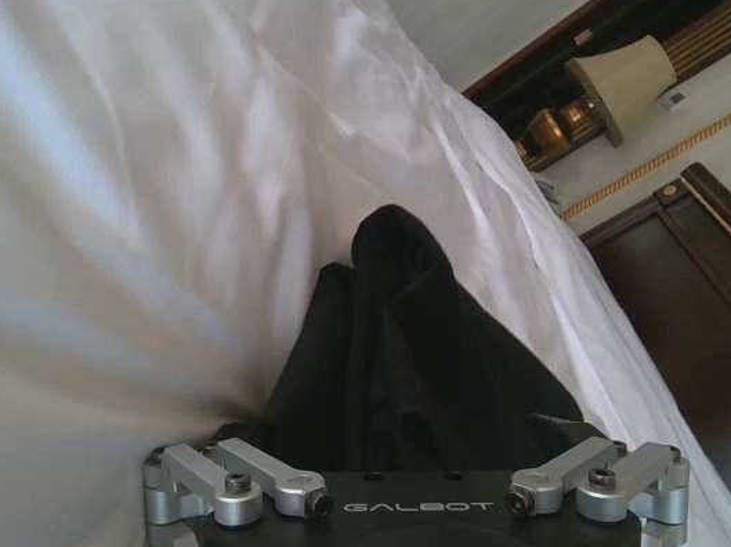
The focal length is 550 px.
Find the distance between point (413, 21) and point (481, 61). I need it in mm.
~503 millimetres.
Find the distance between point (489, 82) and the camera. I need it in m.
~3.464 metres.
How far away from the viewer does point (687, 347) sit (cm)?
~172.6 centimetres.
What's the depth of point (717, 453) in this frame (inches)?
~60.1 inches.
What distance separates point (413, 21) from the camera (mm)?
~3295 millimetres.
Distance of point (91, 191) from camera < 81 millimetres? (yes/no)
No.
